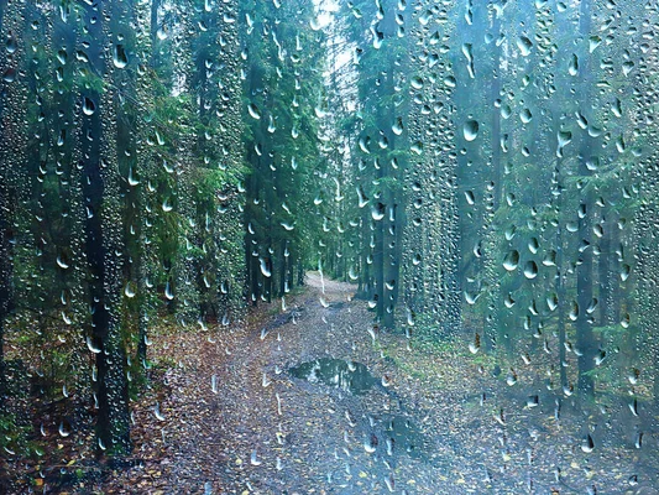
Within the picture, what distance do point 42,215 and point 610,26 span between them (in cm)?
396

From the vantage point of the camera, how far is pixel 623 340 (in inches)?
129

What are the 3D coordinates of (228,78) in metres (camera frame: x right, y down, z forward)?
(-1.14, -1.91, 4.61)

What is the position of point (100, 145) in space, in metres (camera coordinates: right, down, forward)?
(-1.51, -0.67, 2.71)

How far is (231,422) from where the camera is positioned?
11.6ft

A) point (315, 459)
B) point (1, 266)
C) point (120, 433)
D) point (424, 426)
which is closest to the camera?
point (1, 266)

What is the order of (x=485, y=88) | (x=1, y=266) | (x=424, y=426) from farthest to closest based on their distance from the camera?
(x=485, y=88) > (x=424, y=426) > (x=1, y=266)

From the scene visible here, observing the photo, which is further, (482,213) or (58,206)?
(482,213)

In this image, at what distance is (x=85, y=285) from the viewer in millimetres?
2644

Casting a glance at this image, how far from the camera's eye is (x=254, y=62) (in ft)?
18.8

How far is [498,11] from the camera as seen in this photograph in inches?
137

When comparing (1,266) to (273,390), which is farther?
(273,390)

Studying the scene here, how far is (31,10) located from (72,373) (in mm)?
2139

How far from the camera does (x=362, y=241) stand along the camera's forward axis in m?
6.96

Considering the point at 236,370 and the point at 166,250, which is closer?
the point at 166,250

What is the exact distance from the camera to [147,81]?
3054 mm

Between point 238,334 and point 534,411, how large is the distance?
3.64 m

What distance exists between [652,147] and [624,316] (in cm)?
129

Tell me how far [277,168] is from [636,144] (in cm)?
530

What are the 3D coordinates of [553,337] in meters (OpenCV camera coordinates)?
(2.84, 1.14, 5.06)

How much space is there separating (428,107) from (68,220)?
334cm

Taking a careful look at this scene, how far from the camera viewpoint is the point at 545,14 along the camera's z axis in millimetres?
3003

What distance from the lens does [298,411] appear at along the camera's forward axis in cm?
411
